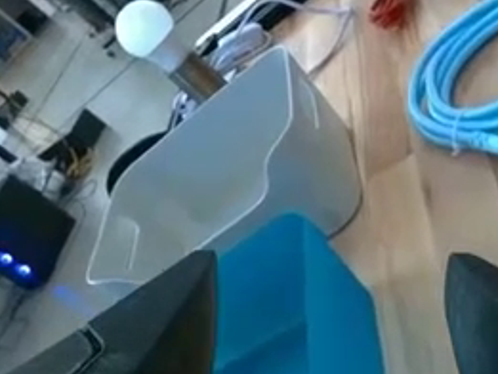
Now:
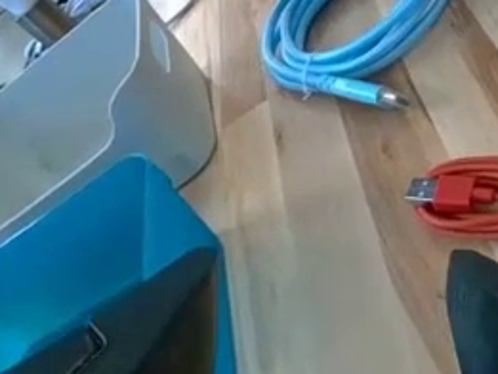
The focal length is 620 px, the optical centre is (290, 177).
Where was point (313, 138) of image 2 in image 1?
[465, 194]
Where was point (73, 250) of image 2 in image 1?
[229, 300]
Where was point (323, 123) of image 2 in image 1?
[474, 179]
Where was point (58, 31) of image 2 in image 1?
[206, 85]
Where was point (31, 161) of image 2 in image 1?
[183, 209]
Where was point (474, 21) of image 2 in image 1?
out of view
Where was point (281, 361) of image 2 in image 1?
out of view
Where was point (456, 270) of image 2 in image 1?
on the gripper
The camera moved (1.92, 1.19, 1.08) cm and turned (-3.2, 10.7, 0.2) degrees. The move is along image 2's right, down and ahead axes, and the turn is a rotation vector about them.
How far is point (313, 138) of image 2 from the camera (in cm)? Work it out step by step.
In image 1: (465, 194)
Lens distortion: small
Without the rotation = (465, 194) rotated by (3.2, -10.7, -0.2) degrees = (345, 159)
Parallax in x = 345 - 313 = 32 px
Pixels from centre = 345 - 290 = 55 px
Depth = (focal length * move right - pixels from centre * move ahead) / parallax = (620 * 1.92 - 55 * 1.08) / 32 = (1190.4 - 59.4) / 32 = 1131 / 32 = 35.3 cm
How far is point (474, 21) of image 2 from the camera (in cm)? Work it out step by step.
In image 1: out of view, so can't triangulate
Depth by eye ~ 33.3 cm
